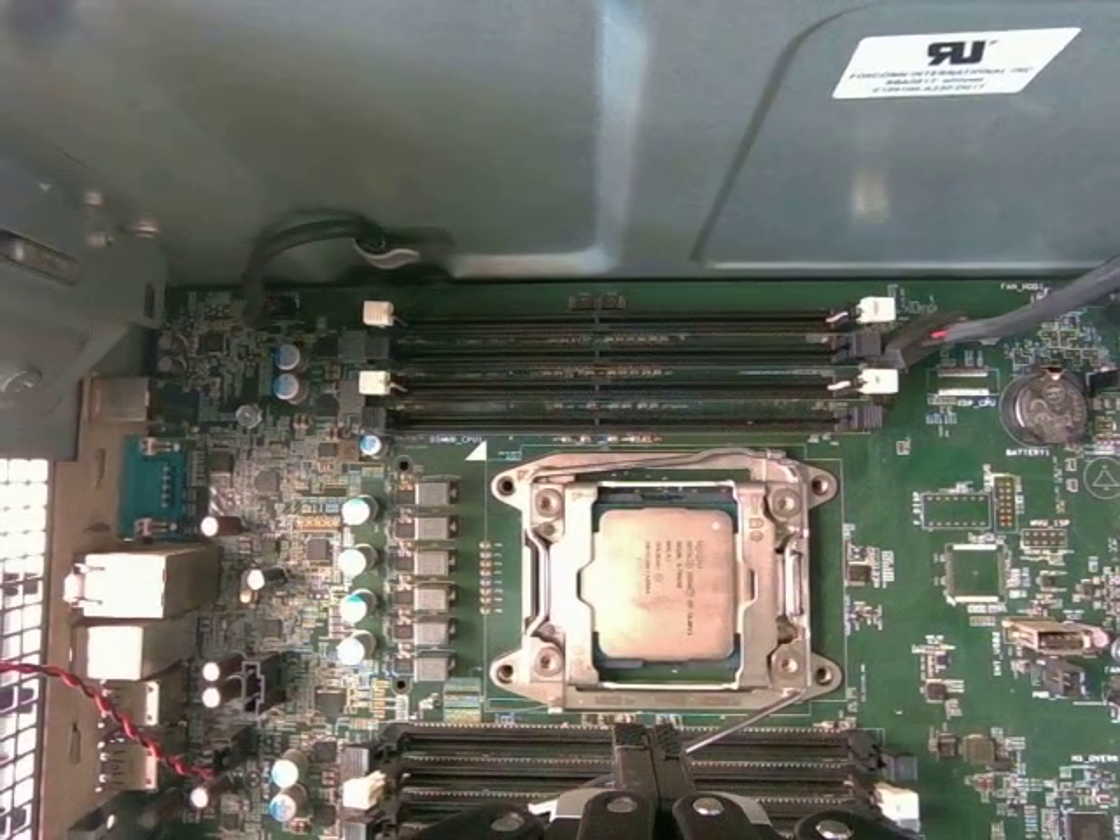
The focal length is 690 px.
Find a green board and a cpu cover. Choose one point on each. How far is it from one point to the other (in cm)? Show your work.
Green board: at (980, 580), depth ≈ 20.3 cm
Cpu cover: at (779, 587), depth ≈ 20.0 cm
Offset across the image ≈ 6.1 cm
Depth offset = 20.3 - 20.0 = 0.3 cm
Straight-line distance = √(offset across the image² + depth offset²) = √(6.1² + 0.3²) = 6.1 cm
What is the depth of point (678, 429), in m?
0.208
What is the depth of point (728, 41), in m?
0.100
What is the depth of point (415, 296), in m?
0.216
